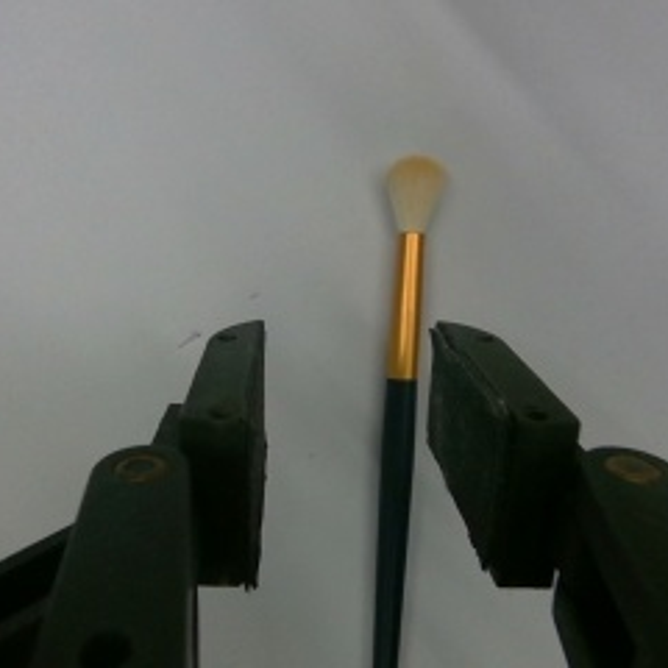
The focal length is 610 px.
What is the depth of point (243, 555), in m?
0.076
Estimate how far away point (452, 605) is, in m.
0.154
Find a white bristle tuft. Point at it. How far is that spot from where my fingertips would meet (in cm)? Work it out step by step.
Where the fingertips would meet: at (344, 368), depth ≈ 11.2 cm
White bristle tuft: at (418, 173), depth ≈ 14.5 cm
Forward = object depth − fingertip depth = 14.5 − 11.2 = 3.3 cm
Right of the fingertips ≈ 2.0 cm
Down from the fingertips ≈ -4.5 cm
Distance = √(forward² + right² + down²) = √(3.3² + 2.0² + (-4.5)²) = 5.9 cm
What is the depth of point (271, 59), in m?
0.146
